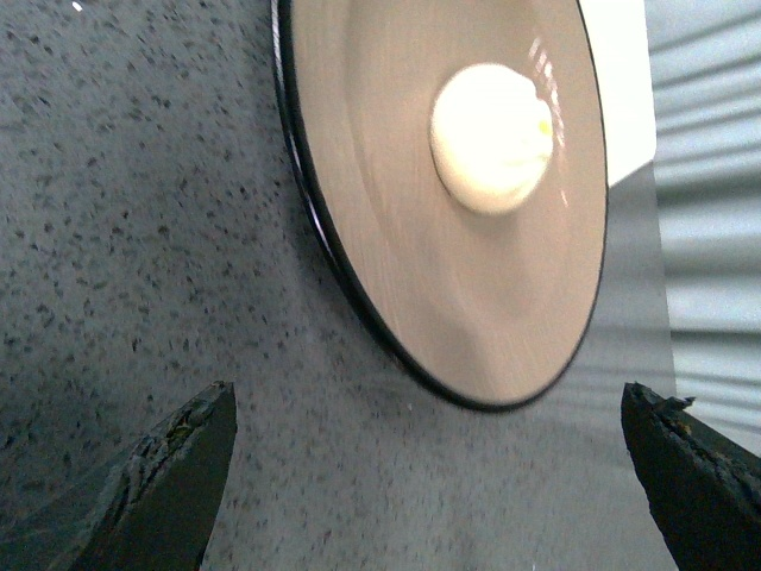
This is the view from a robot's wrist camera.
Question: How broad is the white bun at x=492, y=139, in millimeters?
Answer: 46

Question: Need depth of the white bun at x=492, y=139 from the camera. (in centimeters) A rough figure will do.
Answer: 17

